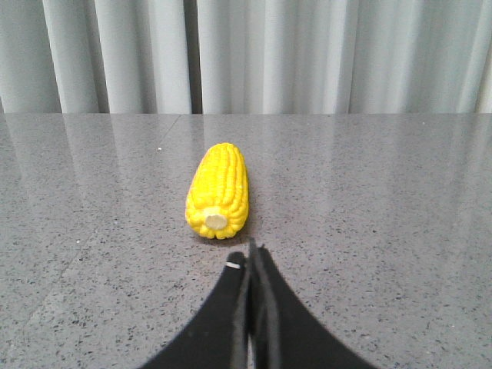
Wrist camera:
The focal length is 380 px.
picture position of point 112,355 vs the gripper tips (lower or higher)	lower
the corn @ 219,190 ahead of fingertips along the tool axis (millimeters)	174
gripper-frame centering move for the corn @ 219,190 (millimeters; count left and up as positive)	23, -43
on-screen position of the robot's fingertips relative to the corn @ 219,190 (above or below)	below
